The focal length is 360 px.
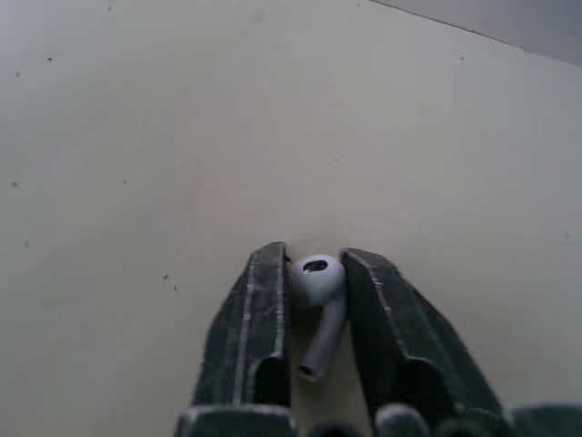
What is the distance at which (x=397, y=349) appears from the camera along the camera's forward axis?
62mm

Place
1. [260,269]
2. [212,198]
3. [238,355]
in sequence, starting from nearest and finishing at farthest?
[238,355] → [260,269] → [212,198]

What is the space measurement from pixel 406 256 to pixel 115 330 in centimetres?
7.6

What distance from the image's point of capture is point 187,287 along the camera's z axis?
0.091m

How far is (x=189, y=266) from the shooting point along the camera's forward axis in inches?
3.67

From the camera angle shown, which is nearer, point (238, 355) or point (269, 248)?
point (238, 355)

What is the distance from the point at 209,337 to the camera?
0.064 m

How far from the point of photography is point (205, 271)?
9.2cm

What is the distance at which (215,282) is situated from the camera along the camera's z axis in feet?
0.296

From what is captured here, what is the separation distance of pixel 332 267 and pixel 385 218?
0.85 inches

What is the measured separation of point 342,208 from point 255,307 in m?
0.044

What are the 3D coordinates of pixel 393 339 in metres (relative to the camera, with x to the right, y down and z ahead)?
(0.018, 0.021, 0.063)

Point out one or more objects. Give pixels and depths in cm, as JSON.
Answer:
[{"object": "white earbud", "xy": [317, 289], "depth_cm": 9.0}]

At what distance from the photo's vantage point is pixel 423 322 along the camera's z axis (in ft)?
0.213

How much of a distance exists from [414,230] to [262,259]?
0.043 m

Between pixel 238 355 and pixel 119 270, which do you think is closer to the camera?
pixel 238 355

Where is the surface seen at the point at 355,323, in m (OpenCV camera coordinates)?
(0.015, 0.025, 0.087)

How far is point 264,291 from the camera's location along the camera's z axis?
0.234ft
